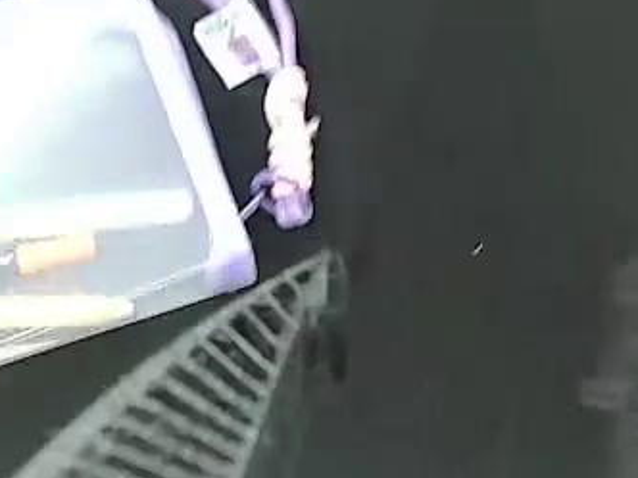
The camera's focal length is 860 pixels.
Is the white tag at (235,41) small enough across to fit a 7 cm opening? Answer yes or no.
yes

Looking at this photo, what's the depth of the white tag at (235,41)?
roughly 35.0 cm

